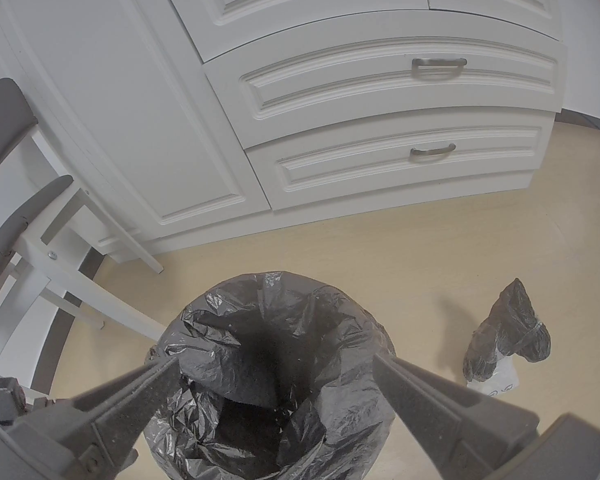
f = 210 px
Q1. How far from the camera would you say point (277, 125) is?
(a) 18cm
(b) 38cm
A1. (b) 38cm

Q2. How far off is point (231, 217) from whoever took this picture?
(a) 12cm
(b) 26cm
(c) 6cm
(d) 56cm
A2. (d) 56cm

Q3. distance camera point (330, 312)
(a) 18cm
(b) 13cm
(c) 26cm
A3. (a) 18cm

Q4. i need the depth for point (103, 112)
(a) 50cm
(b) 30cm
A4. (b) 30cm

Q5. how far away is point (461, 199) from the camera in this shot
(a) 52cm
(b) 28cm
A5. (a) 52cm

